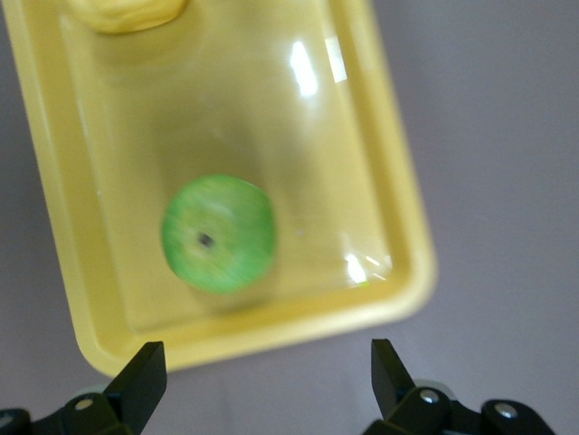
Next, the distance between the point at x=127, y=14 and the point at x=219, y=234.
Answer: ~19.5 centimeters
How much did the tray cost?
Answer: I can't tell the tray's price from a photo.
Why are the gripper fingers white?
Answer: The gripper fingers aren't white; they are black.
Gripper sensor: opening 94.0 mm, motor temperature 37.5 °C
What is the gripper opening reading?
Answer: 94.0 mm
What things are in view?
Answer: A yellow tray holding a round green fruit-like object and a partly visible yellow object, on a grey surface, with two black gripper fingers at the bottom edge.
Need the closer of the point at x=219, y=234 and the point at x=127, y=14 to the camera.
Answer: That's the point at x=219, y=234.
